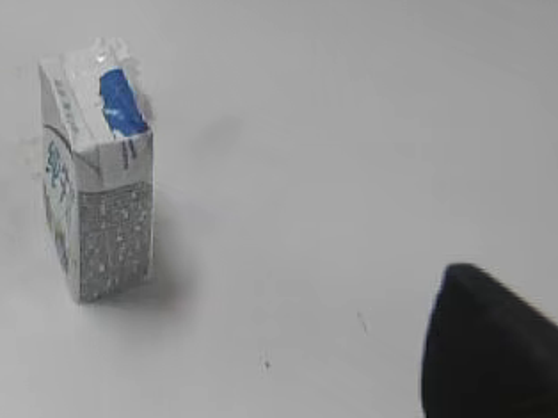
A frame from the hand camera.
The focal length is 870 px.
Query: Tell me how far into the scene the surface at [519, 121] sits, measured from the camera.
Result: 53.4 centimetres.
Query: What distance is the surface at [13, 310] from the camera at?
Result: 40.6 centimetres.
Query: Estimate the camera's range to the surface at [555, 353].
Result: 9.8 centimetres.
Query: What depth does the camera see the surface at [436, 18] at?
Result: 59.5 centimetres.
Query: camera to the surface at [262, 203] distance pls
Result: 46.9 centimetres.
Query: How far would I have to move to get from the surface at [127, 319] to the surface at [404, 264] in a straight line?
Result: 14.3 centimetres.
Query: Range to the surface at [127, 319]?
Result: 41.0 centimetres.
